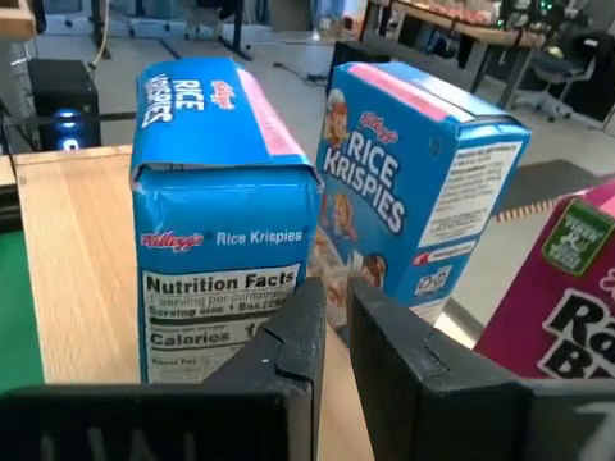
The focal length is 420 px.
**Question:** How far apart are point (492,238) and point (150,421) in real space, point to point? In cm, please.
**Answer:** It comes to 230.4 centimetres.

**Question:** From this vantage point, how far off is point (150,421)? In cm, please.
**Answer:** Close to 3.4 centimetres.

**Question:** What depth would a depth sensor at the camera report for point (492,238)? In cm, please.
**Answer:** I'd estimate 212.7 centimetres.

**Question:** Tell me how far into the scene point (365,378) sits, measured from the camera. In cm, please.
**Answer:** It's 8.6 centimetres away.

**Question:** What's the z-distance of point (443,291) from the camera? In cm, please.
**Answer:** It's about 18.8 centimetres away.

**Question:** In this picture, how far from the camera is point (514,299)? In cm, please.
**Answer:** Depth: 12.8 centimetres.

**Question:** Can you measure point (428,245) to point (87,259)? In cm, please.
**Answer:** About 18.2 centimetres, straight-line.

**Question:** Find the distance between point (87,259) and the camera. In cm, please.
**Answer:** The depth is 22.8 centimetres.

